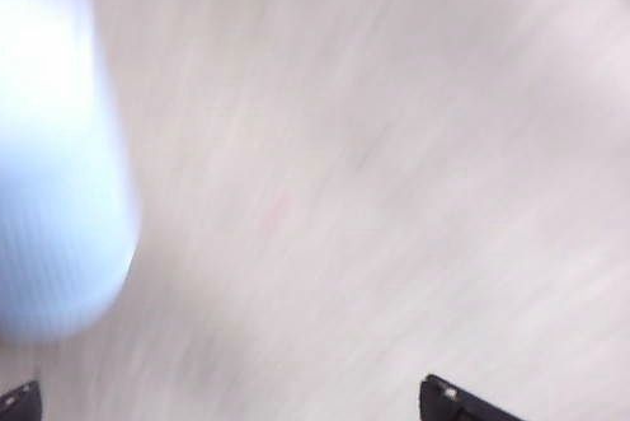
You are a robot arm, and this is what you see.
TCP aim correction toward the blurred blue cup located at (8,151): 0.058 m to the left / 0.050 m up
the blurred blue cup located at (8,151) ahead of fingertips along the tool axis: 0.036 m
